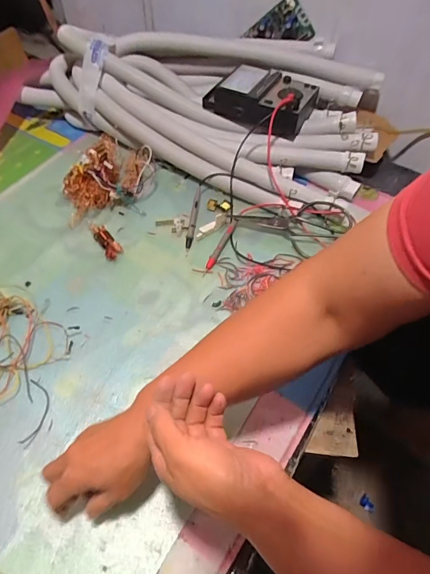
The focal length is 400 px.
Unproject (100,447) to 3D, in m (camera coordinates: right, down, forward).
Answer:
(-0.110, 0.153, 0.366)

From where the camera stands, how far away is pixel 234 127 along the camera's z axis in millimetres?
767

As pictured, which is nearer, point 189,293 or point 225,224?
point 189,293

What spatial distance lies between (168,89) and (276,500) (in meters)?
0.727

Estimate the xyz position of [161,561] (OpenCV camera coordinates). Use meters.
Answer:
(-0.057, 0.292, 0.404)

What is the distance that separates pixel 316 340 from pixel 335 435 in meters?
0.216

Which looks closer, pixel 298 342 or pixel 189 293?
pixel 298 342

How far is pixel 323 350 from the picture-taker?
36.2cm

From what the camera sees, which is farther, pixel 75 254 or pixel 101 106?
pixel 101 106

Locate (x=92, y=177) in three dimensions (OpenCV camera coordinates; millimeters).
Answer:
(-203, -178, 662)

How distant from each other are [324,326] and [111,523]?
0.315m

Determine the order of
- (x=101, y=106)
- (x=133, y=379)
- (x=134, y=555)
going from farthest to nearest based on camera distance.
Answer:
(x=101, y=106)
(x=133, y=379)
(x=134, y=555)

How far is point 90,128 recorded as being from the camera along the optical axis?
80.6 centimetres

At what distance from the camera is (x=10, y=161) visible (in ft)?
2.454

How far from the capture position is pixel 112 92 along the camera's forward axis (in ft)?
2.469

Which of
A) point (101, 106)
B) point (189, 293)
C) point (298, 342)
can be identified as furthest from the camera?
point (101, 106)

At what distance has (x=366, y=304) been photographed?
31.7 cm

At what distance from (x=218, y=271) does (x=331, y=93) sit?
451 millimetres

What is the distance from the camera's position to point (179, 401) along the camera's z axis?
1.136ft

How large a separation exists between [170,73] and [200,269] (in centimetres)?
43.4

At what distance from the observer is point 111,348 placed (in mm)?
546

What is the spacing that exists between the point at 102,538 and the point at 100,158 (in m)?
0.557

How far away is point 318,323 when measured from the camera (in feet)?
1.156
